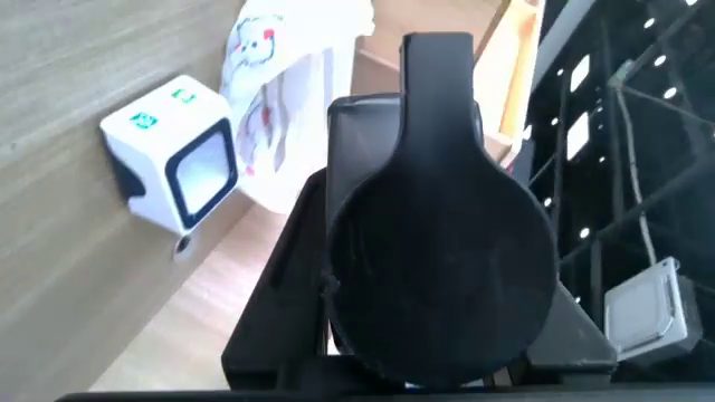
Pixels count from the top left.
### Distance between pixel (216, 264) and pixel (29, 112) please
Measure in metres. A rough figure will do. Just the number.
0.39

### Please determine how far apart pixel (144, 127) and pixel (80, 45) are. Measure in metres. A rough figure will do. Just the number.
0.07

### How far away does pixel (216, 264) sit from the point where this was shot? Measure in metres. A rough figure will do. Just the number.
0.59

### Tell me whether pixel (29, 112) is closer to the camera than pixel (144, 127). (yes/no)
yes

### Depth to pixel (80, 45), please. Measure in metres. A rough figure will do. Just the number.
0.24

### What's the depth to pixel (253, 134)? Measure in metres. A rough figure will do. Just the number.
0.52

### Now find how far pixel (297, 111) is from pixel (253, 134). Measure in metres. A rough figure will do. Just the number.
0.10

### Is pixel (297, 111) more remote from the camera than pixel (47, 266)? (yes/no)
yes

